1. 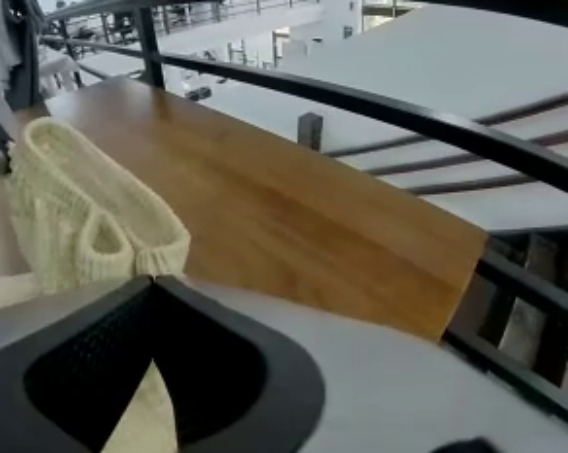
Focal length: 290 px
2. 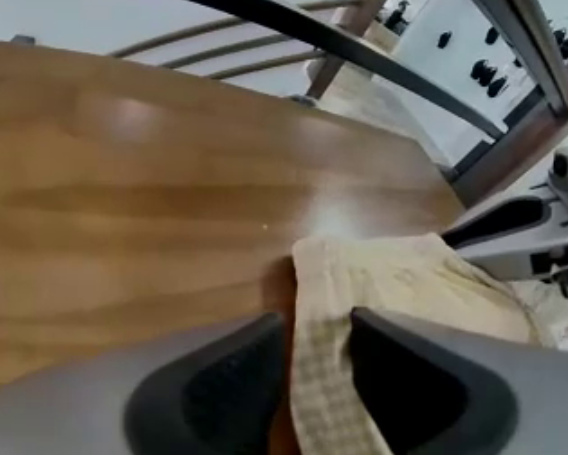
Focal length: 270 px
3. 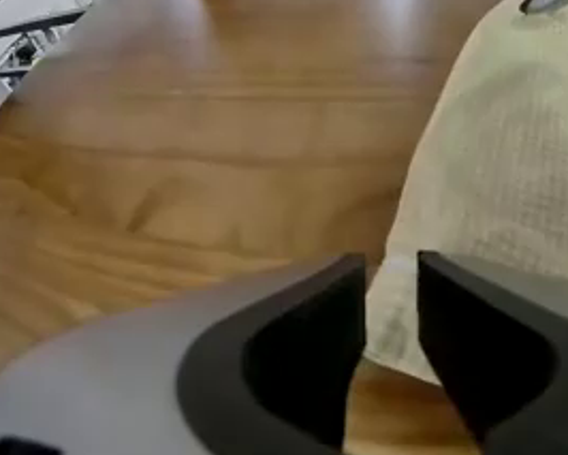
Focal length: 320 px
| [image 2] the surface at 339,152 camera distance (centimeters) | 27.9 |
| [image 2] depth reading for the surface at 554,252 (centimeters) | 12.8 |
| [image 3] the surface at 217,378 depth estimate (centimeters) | 6.1 |
